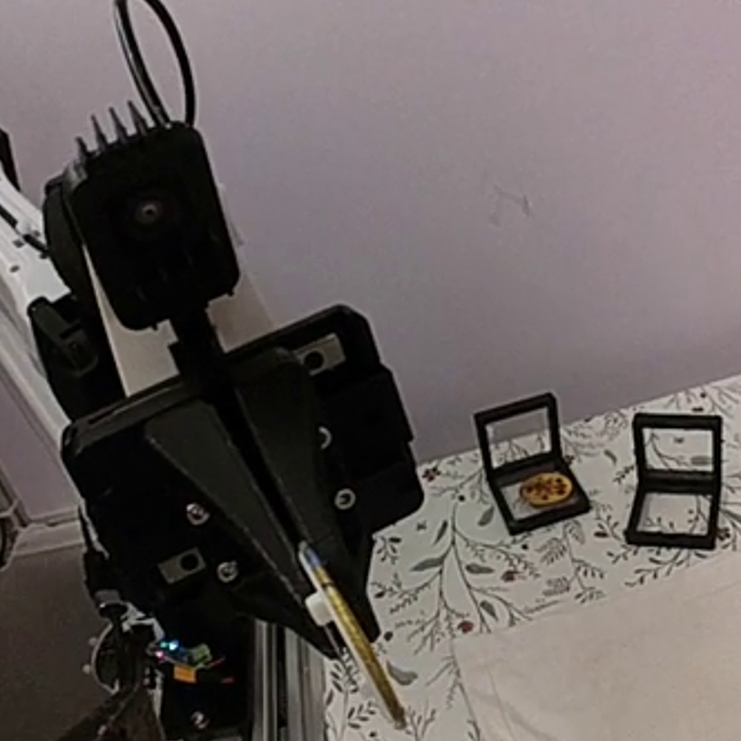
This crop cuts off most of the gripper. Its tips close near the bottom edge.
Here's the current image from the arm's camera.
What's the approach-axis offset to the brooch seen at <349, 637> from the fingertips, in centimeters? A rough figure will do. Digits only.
4
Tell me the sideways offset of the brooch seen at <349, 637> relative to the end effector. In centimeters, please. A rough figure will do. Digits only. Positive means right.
-2
